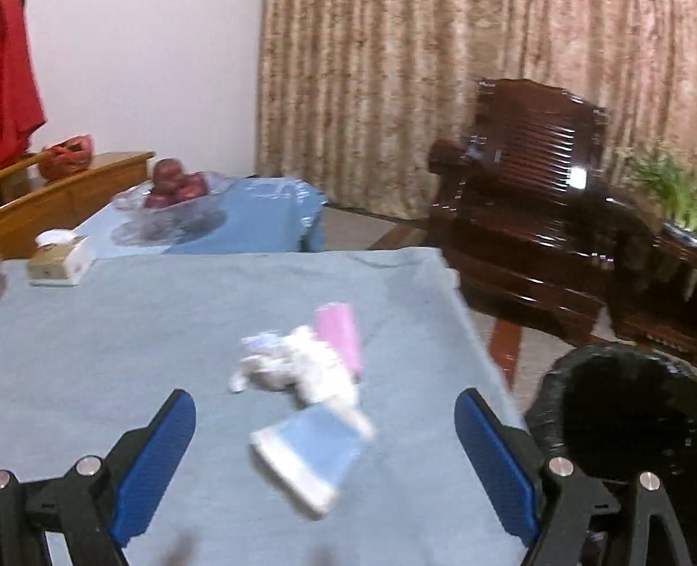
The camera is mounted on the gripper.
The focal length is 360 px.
1. please estimate depth for the surface at (286, 396)
[m]
About 0.33 m
2. Work out how far the surface at (311, 32) is from the camera's viewpoint. [m]
About 2.00 m
3. From the camera's point of view, which is nearer: the surface at (499, 158) or the surface at (448, 529)?
The surface at (448, 529)
4. What's the distance to the surface at (207, 342) from the camera position, in m?
About 0.39 m
5. The surface at (207, 342) to the surface at (261, 30), how far, in m?
About 2.67 m
6. Is the surface at (261, 30) less than 1.1 m from the camera?
No
